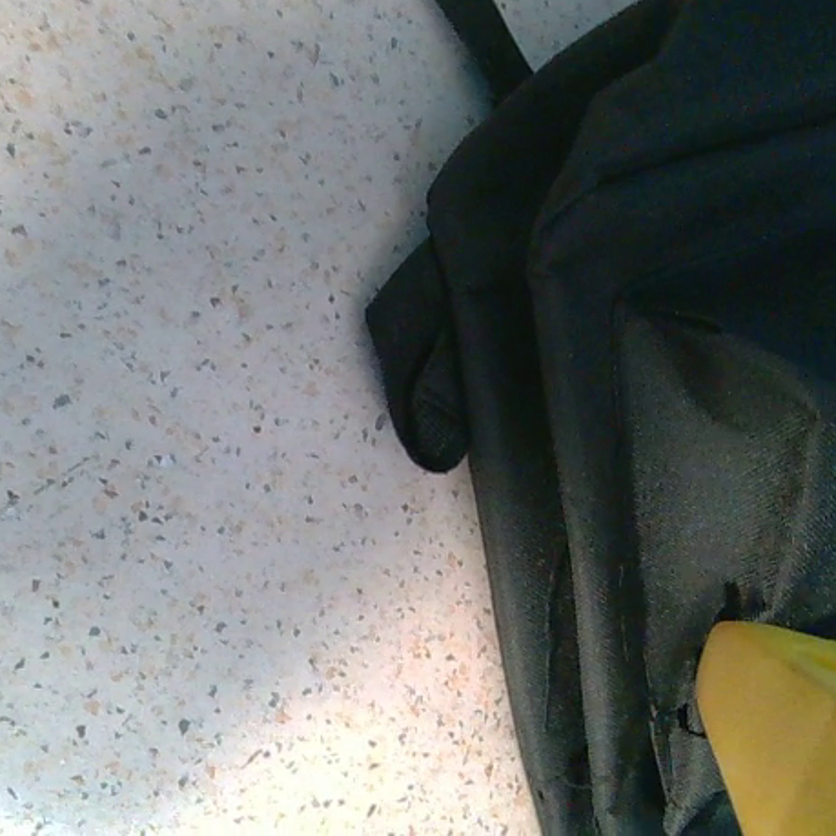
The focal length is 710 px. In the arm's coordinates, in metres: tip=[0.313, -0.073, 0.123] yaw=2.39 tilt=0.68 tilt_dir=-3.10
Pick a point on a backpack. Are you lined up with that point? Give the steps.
Backpack: pixel (651, 316)
Where the gripper would land if it went straight down: (142, 522)
Offset right in the picture ≈ 0.123 m
Offset up in the picture ≈ 0.056 m
Picture right, in the arm's axes = (cos(yaw), sin(yaw)) = (cos(2.39), sin(2.39)) = (-0.731, 0.683)
Picture up, in the arm's axes = (-sin(yaw), cos(yaw)) = (-0.683, -0.731)
Move = offset right × picture right + offset up × picture up = 0.123 × (-0.731, 0.683) + 0.056 × (-0.683, -0.731) = (-0.128, 0.043) m
Target = tip + move = (0.313, -0.073) + (-0.128, 0.043) = (0.185, -0.030) m
Length of the move = √((-0.128)² + 0.043²) = 0.135 m
Lined up (within 0.02 m)? 0.135 ≥ 0.02, so no
